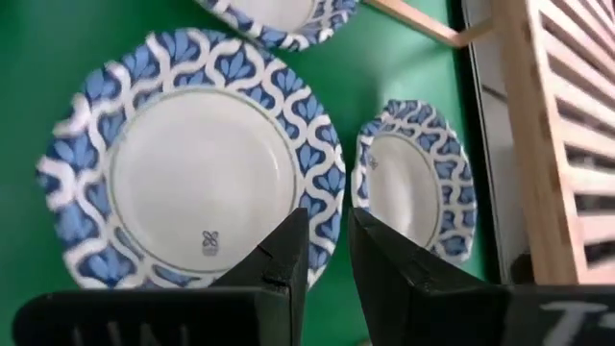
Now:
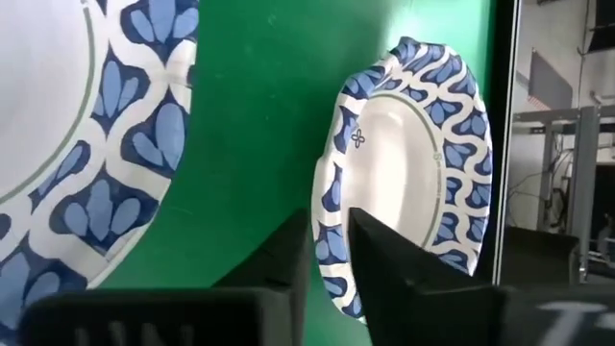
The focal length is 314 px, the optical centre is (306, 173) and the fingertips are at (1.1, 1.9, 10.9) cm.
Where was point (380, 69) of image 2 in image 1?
[379, 119]
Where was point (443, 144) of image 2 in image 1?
[433, 163]
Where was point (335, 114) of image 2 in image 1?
[358, 147]
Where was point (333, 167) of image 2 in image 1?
[361, 174]
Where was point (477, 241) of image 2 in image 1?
[470, 227]
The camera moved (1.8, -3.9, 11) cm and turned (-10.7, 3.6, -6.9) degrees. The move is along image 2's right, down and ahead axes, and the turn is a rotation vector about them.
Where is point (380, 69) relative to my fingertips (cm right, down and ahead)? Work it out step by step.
In image 1: (379, 119)
Lens distortion: small
Corrected for the turn = (379, 119) rotated by (10.7, -3.6, 6.9) degrees = (371, 66)
Shift in x = 371 - 380 = -9 px, too small to triangulate
Depth by eye: about 15.3 cm
Right of the camera = (x - centre x) * depth / focal length = (380 - 306) * 15.3 / 314 = 3.6 cm
Down from the camera = (y - centre y) * depth / focal length = (69 - 173) * 15.3 / 314 = -5.1 cm
Offset = (right, down, depth) - fingertips = (3.6, -5.1, 15.3) - (1.1, 1.9, 10.9) = (2.5, -7.0, 4.4) cm
Between the fingers? no
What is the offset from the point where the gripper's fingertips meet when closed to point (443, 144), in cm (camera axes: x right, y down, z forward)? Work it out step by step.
In image 1: (433, 163)
Lens distortion: small
Corrected for the turn = (433, 163) rotated by (10.7, -3.6, 6.9) degrees = (417, 119)
Shift in x = 417 - 443 = -26 px
Pixels from centre = 417 - 306 = 111 px
Depth = (focal length * move right - pixels from centre * move ahead) / shift = (314 * 1.8 - 111 * 11) / (-26) = (565.2 - 1221) / (-26) = -655.8 / (-26) = 25.2 cm
Right of the camera = (x - centre x) * depth / focal length = (443 - 306) * 25.2 / 314 = 11.0 cm
Down from the camera = (y - centre y) * depth / focal length = (144 - 173) * 25.2 / 314 = -2.3 cm
Offset = (right, down, depth) - fingertips = (11.0, -2.3, 25.2) - (1.1, 1.9, 10.9) = (9.9, -4.2, 14.3) cm
Between the fingers? no
